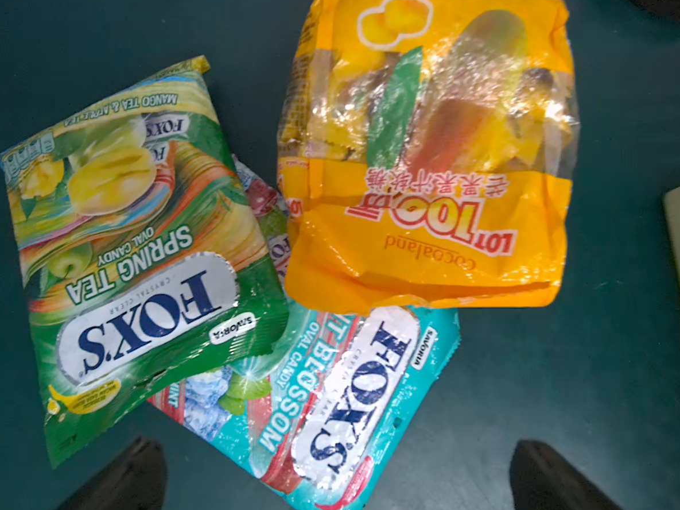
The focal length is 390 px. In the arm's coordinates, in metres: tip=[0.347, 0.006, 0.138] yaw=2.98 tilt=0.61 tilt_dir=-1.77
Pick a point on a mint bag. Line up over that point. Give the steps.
Mint bag: pixel (330, 418)
Where the gripper would land: (333, 380)
Error right in the picture ≈ -0.001 m
Error up in the picture ≈ -0.018 m
Picture right, in the arm's axes = (cos(yaw), sin(yaw)) = (cos(2.98), sin(2.98)) = (-0.987, 0.161)
Picture up, in the arm's axes = (-sin(yaw), cos(yaw)) = (-0.161, -0.987)
Move = error right × picture right + error up × picture up = -0.001 × (-0.987, 0.161) + (-0.018) × (-0.161, -0.987) = (0.004, 0.018) m
Goal = tip + move = (0.347, 0.006) + (0.004, 0.018) = (0.351, 0.024) m
Distance to move = √(0.004² + 0.018²) = 0.018 m
Lined up to begin with (within 0.02 m)? 0.018 < 0.02, so yes
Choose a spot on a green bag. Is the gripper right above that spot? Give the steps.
Green bag: pixel (140, 262)
Where the gripper would land: (333, 380)
Error right in the picture ≈ -0.095 m
Error up in the picture ≈ 0.056 m
Picture right, in the arm's axes = (cos(yaw), sin(yaw)) = (cos(2.98), sin(2.98)) = (-0.987, 0.161)
Picture up, in the arm's axes = (-sin(yaw), cos(yaw)) = (-0.161, -0.987)
Move = error right × picture right + error up × picture up = -0.095 × (-0.987, 0.161) + 0.056 × (-0.161, -0.987) = (0.085, -0.071) m
Goal = tip + move = (0.347, 0.006) + (0.085, -0.071) = (0.432, -0.065) m
Distance to move = √(0.085² + (-0.071)²) = 0.111 m
Lined up (within 0.02 m)? 0.111 ≥ 0.02, so no
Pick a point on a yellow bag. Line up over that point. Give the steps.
Yellow bag: pixel (430, 150)
Where the gripper would land: (333, 380)
Error right in the picture ≈ 0.050 m
Error up in the picture ≈ 0.106 m
Picture right, in the arm's axes = (cos(yaw), sin(yaw)) = (cos(2.98), sin(2.98)) = (-0.987, 0.161)
Picture up, in the arm's axes = (-sin(yaw), cos(yaw)) = (-0.161, -0.987)
Move = error right × picture right + error up × picture up = 0.050 × (-0.987, 0.161) + 0.106 × (-0.161, -0.987) = (-0.066, -0.097) m
Goal = tip + move = (0.347, 0.006) + (-0.066, -0.097) = (0.281, -0.091) m
Distance to move = √((-0.066)² + (-0.097)²) = 0.117 m
Lined up to begin with (within 0.02 m)? 0.117 ≥ 0.02, so no
